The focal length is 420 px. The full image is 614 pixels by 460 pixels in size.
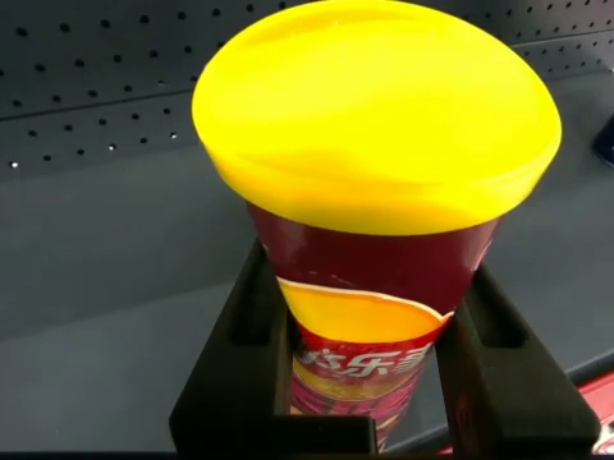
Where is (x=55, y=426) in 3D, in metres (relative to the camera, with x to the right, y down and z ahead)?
(-0.127, 0.100, 0.213)

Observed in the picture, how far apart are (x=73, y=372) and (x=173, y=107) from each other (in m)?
0.216

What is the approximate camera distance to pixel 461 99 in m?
0.062

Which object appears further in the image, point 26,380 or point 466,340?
point 26,380

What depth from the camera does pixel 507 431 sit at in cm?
5.9

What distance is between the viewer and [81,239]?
0.964 ft

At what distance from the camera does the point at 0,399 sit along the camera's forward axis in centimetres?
22.1

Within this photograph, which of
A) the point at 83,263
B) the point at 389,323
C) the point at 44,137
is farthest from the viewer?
the point at 44,137

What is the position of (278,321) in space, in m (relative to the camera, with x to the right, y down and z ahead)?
(-0.005, 0.018, 0.080)

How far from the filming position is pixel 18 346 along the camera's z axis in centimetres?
24.1

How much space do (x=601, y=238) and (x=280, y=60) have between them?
34.3cm

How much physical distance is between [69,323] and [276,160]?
0.812ft

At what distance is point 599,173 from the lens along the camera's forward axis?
1.220 feet

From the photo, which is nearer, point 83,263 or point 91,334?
point 91,334

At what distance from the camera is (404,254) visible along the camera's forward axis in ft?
0.197

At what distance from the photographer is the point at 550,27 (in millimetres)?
437

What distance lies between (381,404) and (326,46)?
0.081 metres

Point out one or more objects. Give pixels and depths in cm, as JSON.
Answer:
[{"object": "can", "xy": [365, 294], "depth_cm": 6.7}]
